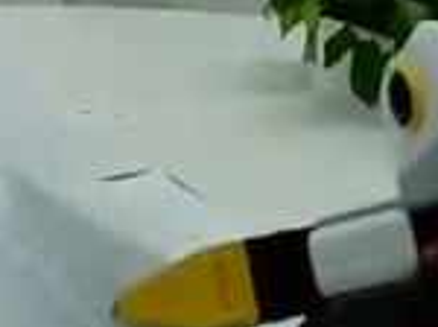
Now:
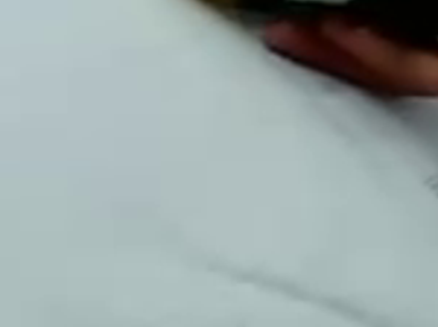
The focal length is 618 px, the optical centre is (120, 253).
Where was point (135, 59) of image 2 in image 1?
out of view
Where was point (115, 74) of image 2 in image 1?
out of view
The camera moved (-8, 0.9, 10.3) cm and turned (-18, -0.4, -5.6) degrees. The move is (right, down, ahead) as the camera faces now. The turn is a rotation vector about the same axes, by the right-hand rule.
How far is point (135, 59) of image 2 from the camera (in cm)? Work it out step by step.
Same point in image 1: out of view, so can't triangulate
Depth ≈ 23.0 cm
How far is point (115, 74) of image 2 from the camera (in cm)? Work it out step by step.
Same point in image 1: out of view, so can't triangulate
Depth ≈ 22.1 cm
